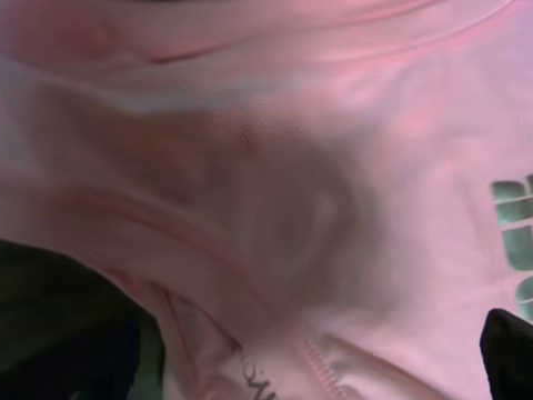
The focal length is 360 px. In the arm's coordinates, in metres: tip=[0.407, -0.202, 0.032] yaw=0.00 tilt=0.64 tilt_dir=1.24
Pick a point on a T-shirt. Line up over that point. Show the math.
T-shirt: at (340, 172)
Spot straight below the gripper: (278, 308)
Gap right in the picture ≈ 0.023 m
Gap up in the picture ≈ 0.051 m
Picture right, in the arm's axes = (cos(yaw), sin(yaw)) = (cos(0.00), sin(0.00)) = (1.000, 0.000)
Picture up, in the arm's axes = (-sin(yaw), cos(yaw)) = (0.000, 1.000)
Move = gap right × picture right + gap up × picture up = 0.023 × (1.000, 0.000) + 0.051 × (0.000, 1.000) = (0.023, 0.051) m
Target = tip + move = (0.407, -0.202) + (0.023, 0.051) = (0.430, -0.151) m
Distance to move = √(0.023² + 0.051²) = 0.056 m
Lined up before the move (within 0.02 m)? 0.056 ≥ 0.02, so no
